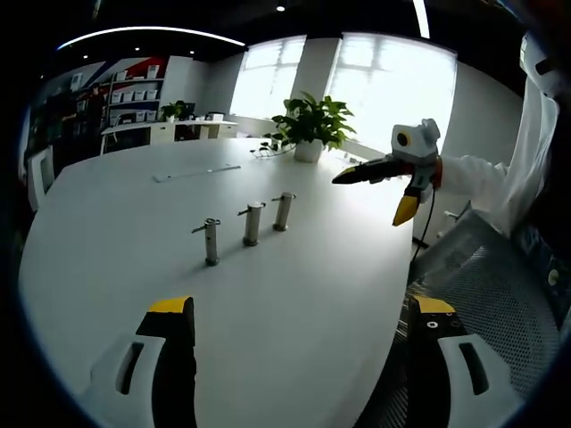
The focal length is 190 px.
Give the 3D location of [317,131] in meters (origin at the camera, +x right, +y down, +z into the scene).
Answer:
(0.087, -0.385, 0.782)

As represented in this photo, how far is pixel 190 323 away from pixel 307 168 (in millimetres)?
769

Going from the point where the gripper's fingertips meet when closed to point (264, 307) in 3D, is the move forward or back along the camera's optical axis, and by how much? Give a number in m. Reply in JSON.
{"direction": "forward", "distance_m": 0.074}

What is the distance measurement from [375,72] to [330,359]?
115.54 inches

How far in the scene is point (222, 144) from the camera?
930 mm

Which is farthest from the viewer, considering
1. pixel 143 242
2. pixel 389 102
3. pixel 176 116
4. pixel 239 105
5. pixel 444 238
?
pixel 239 105

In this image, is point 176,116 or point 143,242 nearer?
point 143,242

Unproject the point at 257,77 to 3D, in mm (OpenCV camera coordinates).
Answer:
(-820, -2859, 3007)

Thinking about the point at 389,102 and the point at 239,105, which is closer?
the point at 389,102

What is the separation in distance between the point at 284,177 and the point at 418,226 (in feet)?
7.283

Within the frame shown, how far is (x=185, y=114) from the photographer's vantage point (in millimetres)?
2668

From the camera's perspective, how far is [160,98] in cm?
300.8

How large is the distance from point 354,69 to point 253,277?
296.5 cm

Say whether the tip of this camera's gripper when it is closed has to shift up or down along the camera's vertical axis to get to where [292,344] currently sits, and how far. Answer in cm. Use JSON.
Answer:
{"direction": "down", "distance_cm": 6.7}

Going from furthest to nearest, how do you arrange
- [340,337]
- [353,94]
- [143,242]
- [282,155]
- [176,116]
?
[176,116]
[353,94]
[282,155]
[143,242]
[340,337]

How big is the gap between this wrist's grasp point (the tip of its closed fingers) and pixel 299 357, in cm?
8.0

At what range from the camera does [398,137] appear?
0.843 ft

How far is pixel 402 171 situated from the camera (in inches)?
11.00

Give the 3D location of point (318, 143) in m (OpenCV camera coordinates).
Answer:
(0.097, -0.353, 0.845)

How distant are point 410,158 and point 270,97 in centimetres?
353.3

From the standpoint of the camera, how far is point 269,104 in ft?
9.971

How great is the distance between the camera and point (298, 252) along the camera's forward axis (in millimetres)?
288

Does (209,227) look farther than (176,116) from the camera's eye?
No

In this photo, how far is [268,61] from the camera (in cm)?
276.0

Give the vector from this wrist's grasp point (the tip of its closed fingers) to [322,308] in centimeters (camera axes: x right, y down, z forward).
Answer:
(2.6, 4.9, 8.9)

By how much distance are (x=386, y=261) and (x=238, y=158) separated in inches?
25.65

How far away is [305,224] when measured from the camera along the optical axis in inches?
14.55
